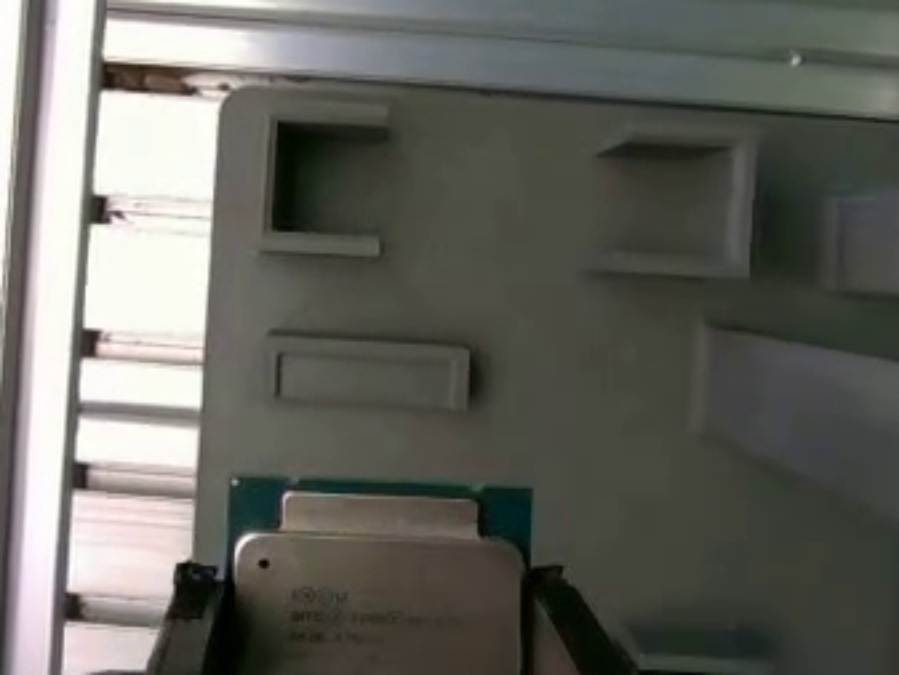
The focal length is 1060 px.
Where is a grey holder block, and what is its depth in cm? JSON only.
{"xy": [678, 182], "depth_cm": 30.2}
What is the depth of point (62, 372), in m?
0.314
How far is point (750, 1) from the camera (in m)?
0.308
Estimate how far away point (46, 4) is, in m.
0.315
